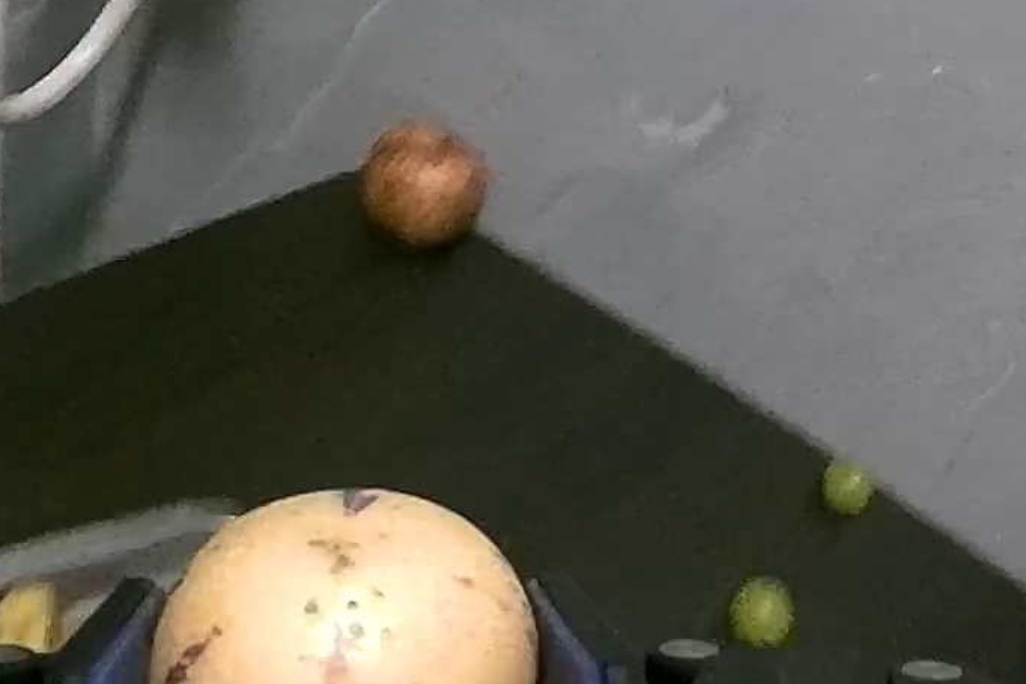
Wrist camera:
### After mirroring the image left-to-right, which would appear higher, the small brown fruit near (426,184) or the pale yellow round fruit near (343,666)? Format: JSON
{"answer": "the small brown fruit"}

### With only the camera's flash as light, would the pale yellow round fruit near (343,666) receive more flash light than the small brown fruit near (426,184)? Format: JSON
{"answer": "yes"}

### If pixel size alone were used to judge real size, would that method overestimate or underestimate the pale yellow round fruit near (343,666) relative to the small brown fruit near (426,184)? Format: JSON
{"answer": "overestimate"}

### On a centred gripper, which side is a bumper pad against the pale yellow round fruit near (343,666) least needed, right or left? Format: JSON
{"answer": "right"}

